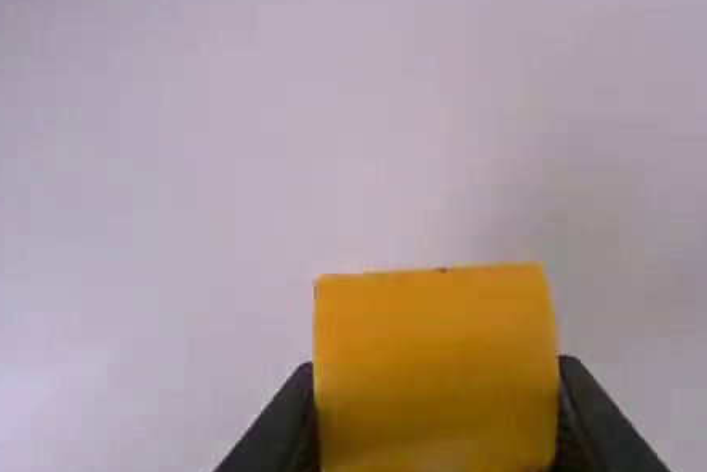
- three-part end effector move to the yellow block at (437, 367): Left: 0.1 cm, up: 1.5 cm and back: 1.0 cm.
